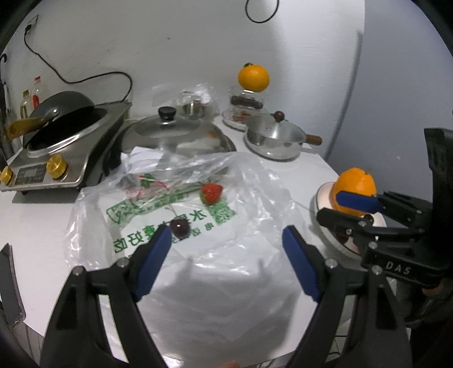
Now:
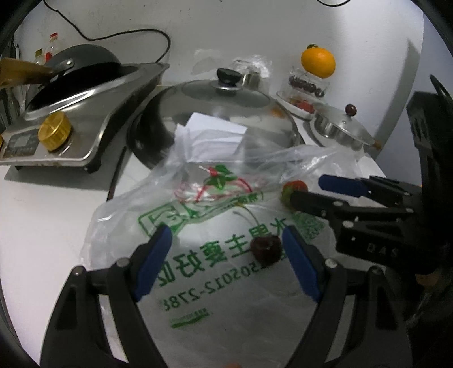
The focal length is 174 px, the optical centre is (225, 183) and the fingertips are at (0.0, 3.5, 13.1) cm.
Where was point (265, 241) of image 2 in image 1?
[178, 222]
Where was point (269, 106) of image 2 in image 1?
[204, 130]
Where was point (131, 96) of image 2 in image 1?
[102, 137]
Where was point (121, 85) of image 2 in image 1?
[96, 129]
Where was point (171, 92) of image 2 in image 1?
[130, 131]
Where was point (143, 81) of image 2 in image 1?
[110, 124]
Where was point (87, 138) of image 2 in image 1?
[77, 169]
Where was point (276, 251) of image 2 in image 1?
[186, 229]
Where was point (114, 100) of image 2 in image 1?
[92, 141]
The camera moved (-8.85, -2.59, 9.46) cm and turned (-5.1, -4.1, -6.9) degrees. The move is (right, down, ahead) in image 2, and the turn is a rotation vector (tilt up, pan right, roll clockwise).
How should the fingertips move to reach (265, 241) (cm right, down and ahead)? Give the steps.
In image 1: (178, 222)
Lens distortion: too large to triangulate
Depth by eye ~ 13.9 cm
Right of the camera ~ 3.4 cm
Down from the camera ~ 4.9 cm
Offset = (right, down, depth) - fingertips = (3.4, 4.9, 13.9) - (0.0, 3.5, 13.1) = (3.4, 1.4, 0.8) cm
Between the fingers? maybe
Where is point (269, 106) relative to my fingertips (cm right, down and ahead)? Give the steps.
In image 1: (204, 130)
Lens distortion: too large to triangulate
Depth by eye ~ 25.4 cm
Right of the camera ~ 7.0 cm
Down from the camera ~ -12.3 cm
Offset = (right, down, depth) - fingertips = (7.0, -12.3, 25.4) - (0.0, 3.5, 13.1) = (7.0, -15.8, 12.3) cm
Between the fingers? no
